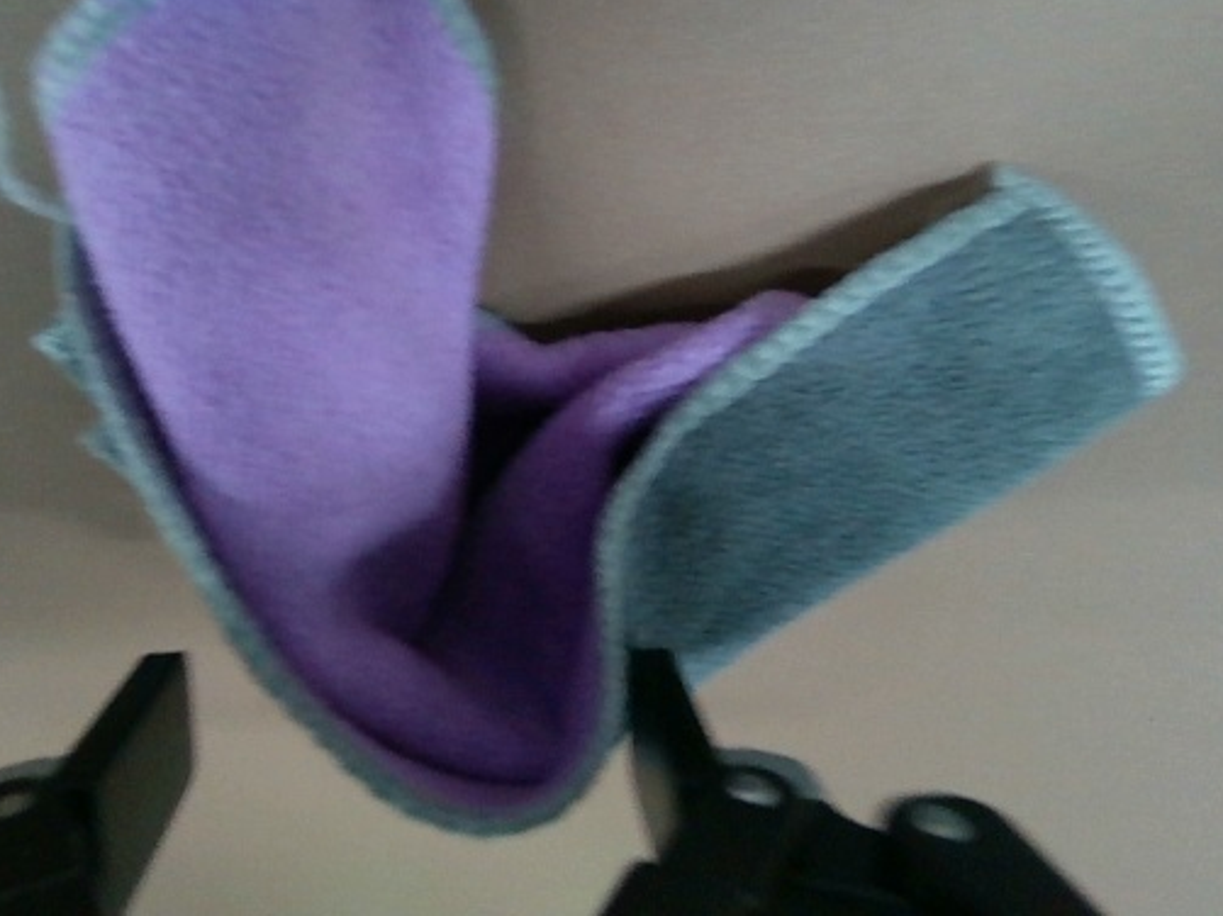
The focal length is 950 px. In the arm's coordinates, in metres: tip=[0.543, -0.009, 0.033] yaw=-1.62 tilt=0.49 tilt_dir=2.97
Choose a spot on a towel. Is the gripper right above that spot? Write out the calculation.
Towel: pixel (420, 454)
Spot straight below the gripper: (428, 538)
Offset right in the image ≈ 0.003 m
Offset up in the image ≈ 0.045 m
Image right, in the arm's axes = (cos(yaw), sin(yaw)) = (cos(-1.62), sin(-1.62)) = (-0.049, -0.999)
Image up, in the arm's axes = (-sin(yaw), cos(yaw)) = (0.999, -0.049)
Move = offset right × image right + offset up × image up = 0.003 × (-0.049, -0.999) + 0.045 × (0.999, -0.049) = (0.045, -0.005) m
New position = tip + move = (0.543, -0.009) + (0.045, -0.005) = (0.588, -0.014) m
Length of the move = √(0.045² + (-0.005)²) = 0.045 m
Lined up (within 0.02 m)? 0.045 ≥ 0.02, so no
